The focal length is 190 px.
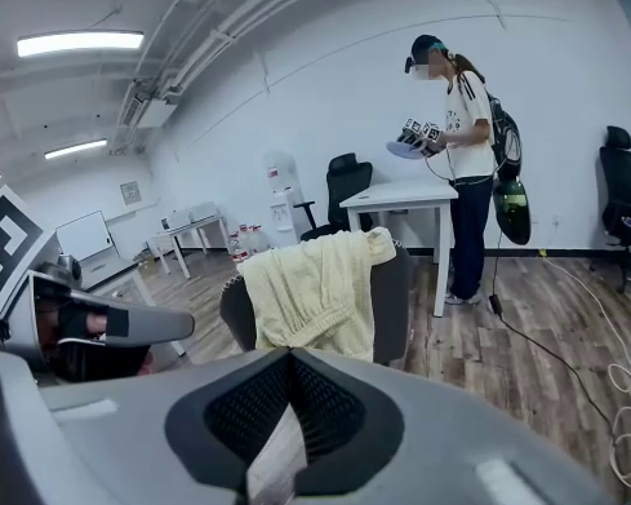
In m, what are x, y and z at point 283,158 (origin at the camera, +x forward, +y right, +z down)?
(1.999, -0.341, -1.041)

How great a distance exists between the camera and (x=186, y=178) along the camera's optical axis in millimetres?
3085

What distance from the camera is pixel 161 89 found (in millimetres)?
1802

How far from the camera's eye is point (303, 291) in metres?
0.23

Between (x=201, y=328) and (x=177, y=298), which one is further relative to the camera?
(x=177, y=298)

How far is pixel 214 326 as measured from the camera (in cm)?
139.4

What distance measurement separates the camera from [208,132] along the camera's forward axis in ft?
7.97

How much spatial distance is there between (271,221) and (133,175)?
4221 mm

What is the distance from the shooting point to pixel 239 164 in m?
2.41

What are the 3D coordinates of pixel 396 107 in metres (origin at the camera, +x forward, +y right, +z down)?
(1.389, 0.715, -1.215)

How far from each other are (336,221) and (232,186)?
171.4 centimetres

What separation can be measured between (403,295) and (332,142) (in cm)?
185.2

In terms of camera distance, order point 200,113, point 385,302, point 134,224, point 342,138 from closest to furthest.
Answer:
point 385,302, point 342,138, point 200,113, point 134,224

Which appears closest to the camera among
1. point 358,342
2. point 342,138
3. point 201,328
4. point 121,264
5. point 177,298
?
point 358,342

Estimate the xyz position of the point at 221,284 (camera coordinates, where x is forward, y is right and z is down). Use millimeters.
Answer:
(2093, -1093, 381)

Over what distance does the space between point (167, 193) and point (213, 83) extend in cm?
277.7

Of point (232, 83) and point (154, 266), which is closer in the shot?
point (232, 83)

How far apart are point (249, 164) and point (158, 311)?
8.625ft

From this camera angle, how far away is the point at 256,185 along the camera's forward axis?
2419 mm

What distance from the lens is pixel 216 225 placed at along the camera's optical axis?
3.16 metres

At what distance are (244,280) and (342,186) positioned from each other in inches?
66.47

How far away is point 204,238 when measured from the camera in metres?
3.51

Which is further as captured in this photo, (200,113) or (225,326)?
(200,113)
